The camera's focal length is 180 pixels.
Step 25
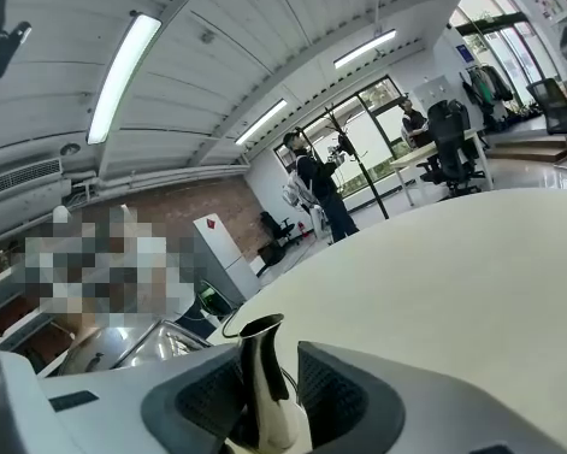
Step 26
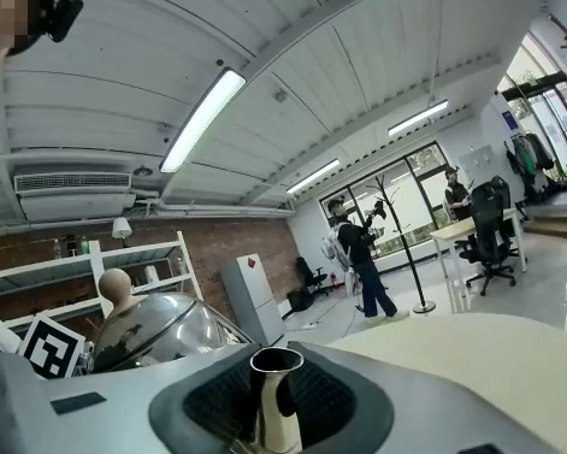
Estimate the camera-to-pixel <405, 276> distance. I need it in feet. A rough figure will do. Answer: 11 feet
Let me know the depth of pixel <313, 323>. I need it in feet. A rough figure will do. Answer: 9 feet
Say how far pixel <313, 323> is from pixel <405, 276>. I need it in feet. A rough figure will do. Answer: 7 feet
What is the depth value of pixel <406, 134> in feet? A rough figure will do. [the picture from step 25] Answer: 9 feet
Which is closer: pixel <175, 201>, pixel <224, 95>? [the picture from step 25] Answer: pixel <224, 95>
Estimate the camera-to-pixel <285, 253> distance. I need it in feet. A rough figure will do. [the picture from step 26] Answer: 16 feet
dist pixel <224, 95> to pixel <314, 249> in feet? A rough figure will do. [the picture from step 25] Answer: 10 feet
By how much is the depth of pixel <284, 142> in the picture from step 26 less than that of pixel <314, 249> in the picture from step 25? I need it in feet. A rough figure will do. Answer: 2 feet
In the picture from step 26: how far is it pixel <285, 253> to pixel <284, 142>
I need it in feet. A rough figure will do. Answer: 10 feet
